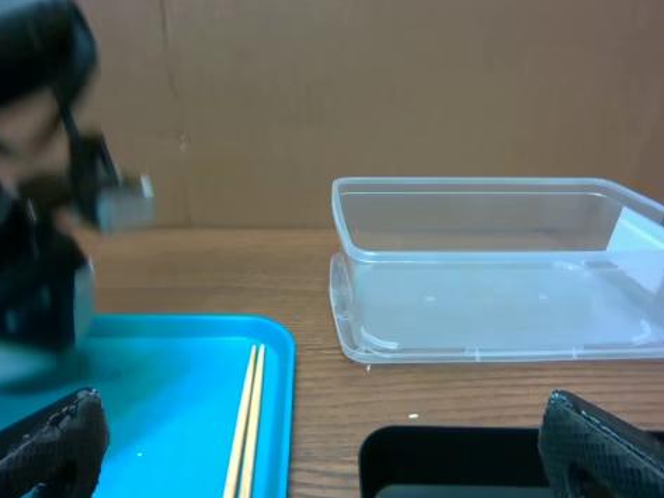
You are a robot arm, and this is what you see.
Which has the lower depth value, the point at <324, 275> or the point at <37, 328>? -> point at <37, 328>
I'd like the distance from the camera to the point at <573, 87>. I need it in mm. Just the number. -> 573
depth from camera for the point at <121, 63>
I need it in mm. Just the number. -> 532
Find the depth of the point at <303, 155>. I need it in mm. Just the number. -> 595
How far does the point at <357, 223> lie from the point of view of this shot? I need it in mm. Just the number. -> 504
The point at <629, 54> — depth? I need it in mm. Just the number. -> 559
